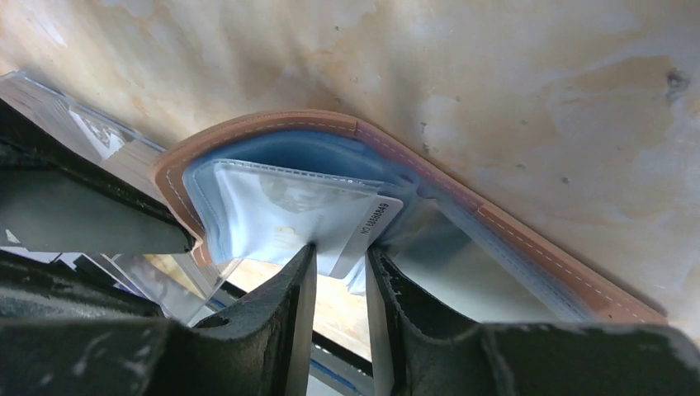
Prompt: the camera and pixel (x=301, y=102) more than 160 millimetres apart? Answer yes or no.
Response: no

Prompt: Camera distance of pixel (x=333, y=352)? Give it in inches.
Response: about 12.9 inches

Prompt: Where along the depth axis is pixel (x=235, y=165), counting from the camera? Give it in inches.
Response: about 4.0 inches

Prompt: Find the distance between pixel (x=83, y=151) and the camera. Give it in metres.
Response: about 0.247 metres

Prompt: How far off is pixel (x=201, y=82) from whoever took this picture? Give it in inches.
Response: about 5.4 inches

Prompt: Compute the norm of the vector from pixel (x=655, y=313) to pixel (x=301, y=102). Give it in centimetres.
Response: about 11.6 centimetres

